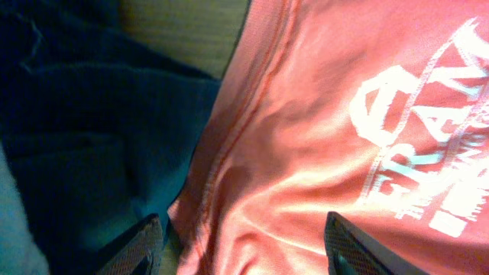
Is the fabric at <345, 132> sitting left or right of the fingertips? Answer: right
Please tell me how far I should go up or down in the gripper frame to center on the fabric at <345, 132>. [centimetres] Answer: 1.7 up
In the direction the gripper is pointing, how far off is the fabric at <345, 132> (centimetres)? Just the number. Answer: 4.8
